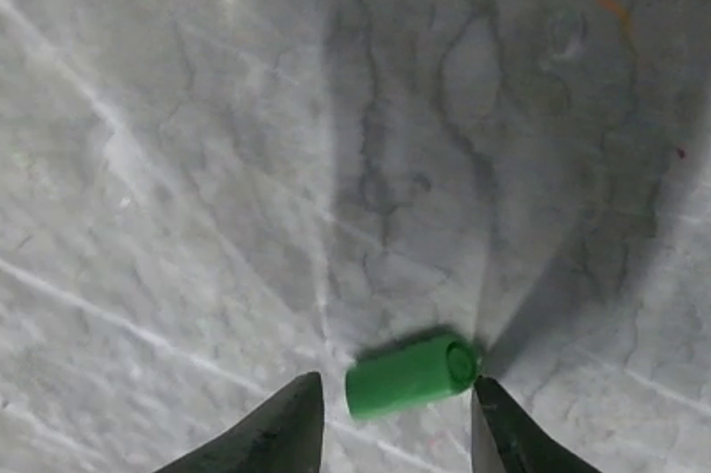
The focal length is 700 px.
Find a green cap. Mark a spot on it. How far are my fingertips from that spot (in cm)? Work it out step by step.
Where the fingertips would meet: at (394, 395), depth ≈ 14.9 cm
Green cap: at (424, 372), depth ≈ 14.1 cm
Forward = object depth - fingertip depth = 14.1 - 14.9 = -0.8 cm
Right of the fingertips ≈ 0.6 cm
Down from the fingertips ≈ -0.5 cm
Distance = √(forward² + right² + down²) = √((-0.8)² + 0.6² + (-0.5)²) = 1.1 cm
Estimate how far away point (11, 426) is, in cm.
25.8
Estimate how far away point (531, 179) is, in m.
0.105
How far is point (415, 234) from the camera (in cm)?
12.0
